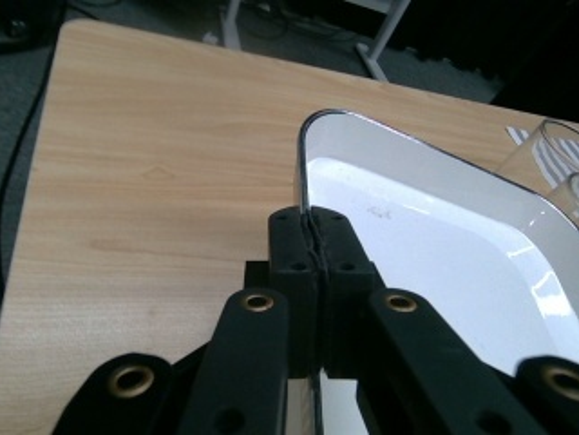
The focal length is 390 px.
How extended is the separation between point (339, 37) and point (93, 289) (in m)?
2.14

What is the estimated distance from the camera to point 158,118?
296mm

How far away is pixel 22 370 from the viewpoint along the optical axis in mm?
168

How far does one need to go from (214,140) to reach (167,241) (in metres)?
0.10

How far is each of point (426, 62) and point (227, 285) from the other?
94.78 inches

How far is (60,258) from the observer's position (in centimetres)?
20.4

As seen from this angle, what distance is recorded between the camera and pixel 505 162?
377 millimetres

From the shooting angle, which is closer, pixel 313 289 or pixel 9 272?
pixel 313 289

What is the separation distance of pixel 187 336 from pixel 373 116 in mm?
304

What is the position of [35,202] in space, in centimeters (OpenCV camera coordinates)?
(-14.7, -0.9, 21.7)

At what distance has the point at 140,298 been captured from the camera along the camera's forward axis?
0.21 meters

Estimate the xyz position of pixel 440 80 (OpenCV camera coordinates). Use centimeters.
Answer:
(82.5, -75.1, 220.4)

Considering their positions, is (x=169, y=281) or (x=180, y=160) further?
(x=180, y=160)

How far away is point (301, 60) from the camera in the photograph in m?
1.77

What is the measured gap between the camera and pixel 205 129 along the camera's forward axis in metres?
0.31

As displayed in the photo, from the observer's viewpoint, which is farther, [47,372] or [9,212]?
[9,212]

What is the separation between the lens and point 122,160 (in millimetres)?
258

